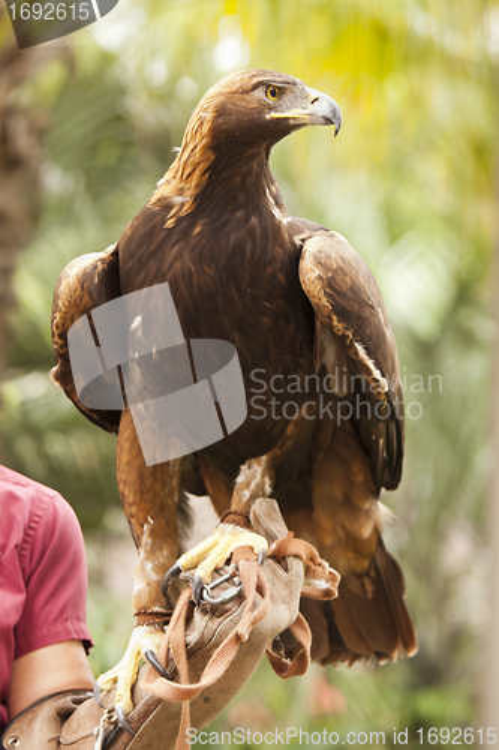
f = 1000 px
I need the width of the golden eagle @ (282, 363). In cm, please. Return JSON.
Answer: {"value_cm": 35.6}
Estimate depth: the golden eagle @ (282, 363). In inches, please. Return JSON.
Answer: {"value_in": 43.5}
